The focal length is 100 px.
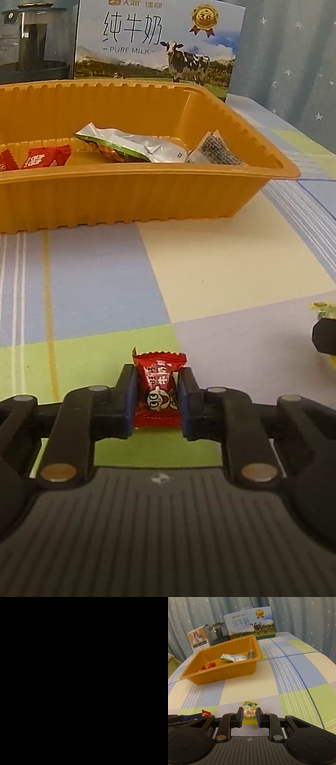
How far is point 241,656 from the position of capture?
0.349 meters

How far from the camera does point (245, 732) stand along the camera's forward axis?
0.527ft

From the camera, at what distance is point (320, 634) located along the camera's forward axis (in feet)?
1.863

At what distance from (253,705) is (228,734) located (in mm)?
87

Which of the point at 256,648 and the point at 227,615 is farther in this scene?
the point at 227,615

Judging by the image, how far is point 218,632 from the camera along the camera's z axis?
1.659 feet

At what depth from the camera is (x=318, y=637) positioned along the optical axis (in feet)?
1.967

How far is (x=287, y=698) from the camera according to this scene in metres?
0.201

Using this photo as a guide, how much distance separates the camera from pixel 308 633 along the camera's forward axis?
62.3cm

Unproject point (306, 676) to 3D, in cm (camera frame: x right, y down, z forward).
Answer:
(15.1, -1.3, 24.0)

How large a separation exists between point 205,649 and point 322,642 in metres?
0.846

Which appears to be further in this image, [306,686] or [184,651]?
[184,651]

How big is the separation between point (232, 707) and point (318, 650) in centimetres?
83.2

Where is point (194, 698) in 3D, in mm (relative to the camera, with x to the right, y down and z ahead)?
(-181, 54, 260)

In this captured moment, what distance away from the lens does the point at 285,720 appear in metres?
0.085

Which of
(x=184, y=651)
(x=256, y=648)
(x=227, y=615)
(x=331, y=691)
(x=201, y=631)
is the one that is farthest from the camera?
(x=184, y=651)

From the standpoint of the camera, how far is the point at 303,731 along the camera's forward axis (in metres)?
0.057

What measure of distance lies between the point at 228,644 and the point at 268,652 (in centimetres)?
17.5

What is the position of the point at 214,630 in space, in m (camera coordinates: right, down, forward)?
(-0.218, -0.304, 0.488)

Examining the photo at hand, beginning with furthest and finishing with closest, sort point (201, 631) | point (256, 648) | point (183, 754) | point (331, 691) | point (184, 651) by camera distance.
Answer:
point (184, 651) > point (201, 631) > point (256, 648) > point (331, 691) > point (183, 754)

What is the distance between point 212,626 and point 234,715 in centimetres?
55.9

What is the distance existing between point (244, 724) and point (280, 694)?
0.106m

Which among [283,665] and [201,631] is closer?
[283,665]
